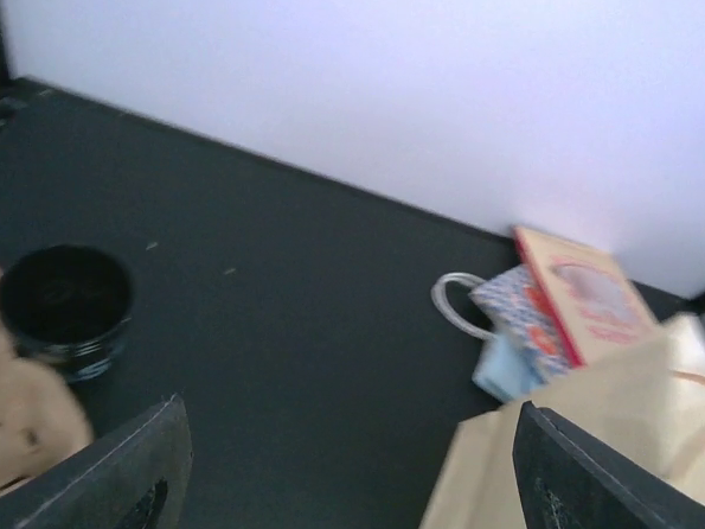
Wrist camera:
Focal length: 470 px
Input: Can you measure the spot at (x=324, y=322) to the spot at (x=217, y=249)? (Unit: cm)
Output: 14.5 cm.
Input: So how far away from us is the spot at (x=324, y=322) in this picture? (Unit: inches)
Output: 20.5 in.
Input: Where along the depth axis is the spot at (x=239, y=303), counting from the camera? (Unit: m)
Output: 0.495 m.
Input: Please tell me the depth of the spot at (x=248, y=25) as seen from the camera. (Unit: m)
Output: 0.527 m.
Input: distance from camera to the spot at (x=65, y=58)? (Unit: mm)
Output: 569 mm.
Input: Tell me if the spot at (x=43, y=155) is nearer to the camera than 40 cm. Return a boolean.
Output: False
